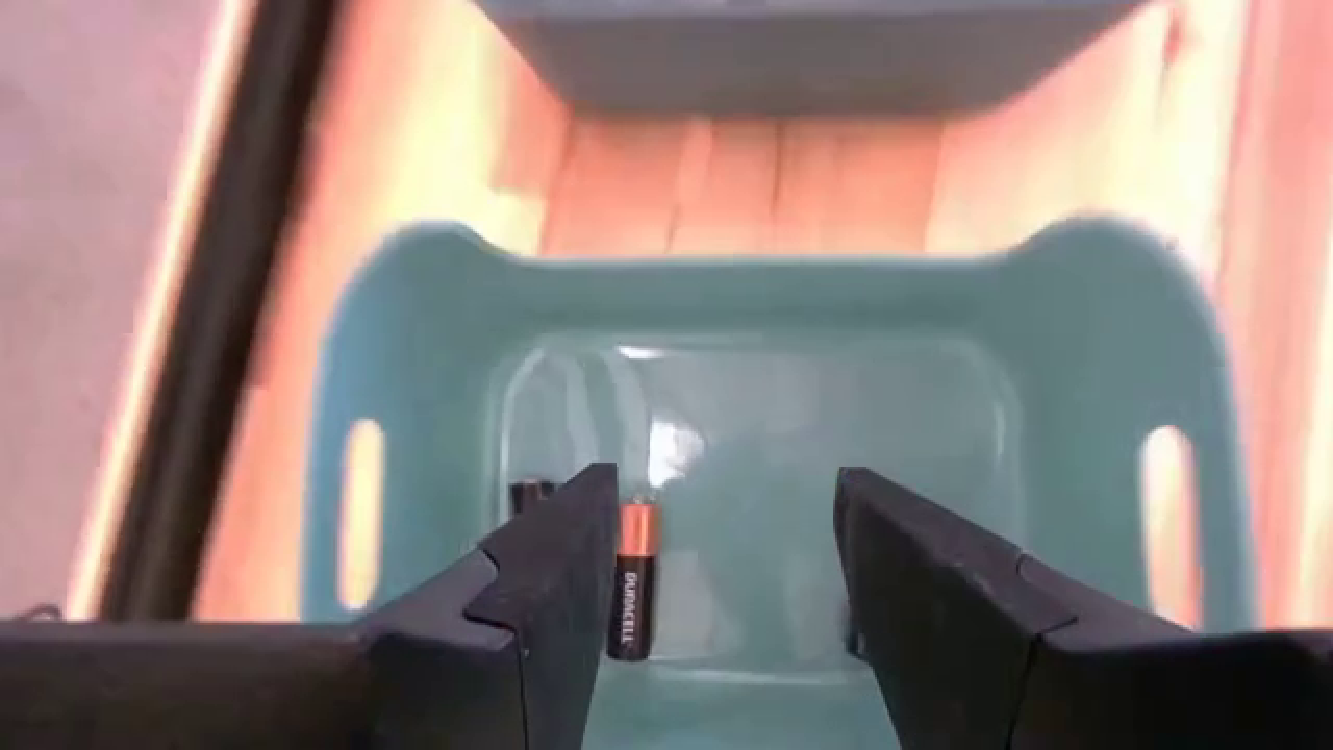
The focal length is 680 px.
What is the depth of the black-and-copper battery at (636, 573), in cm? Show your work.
Real span ≈ 4.9 cm
Edges: (627, 658), (644, 503)
Span in pixels = sqrt((644 - 627)^2 + (658 - 503)^2) = 156 px
Depth = focal length * real span / span in pixels = 680 * 4.9 / 156 = 21.4 cm
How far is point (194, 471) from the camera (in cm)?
22.8
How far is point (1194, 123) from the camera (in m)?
0.228
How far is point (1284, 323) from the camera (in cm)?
21.9
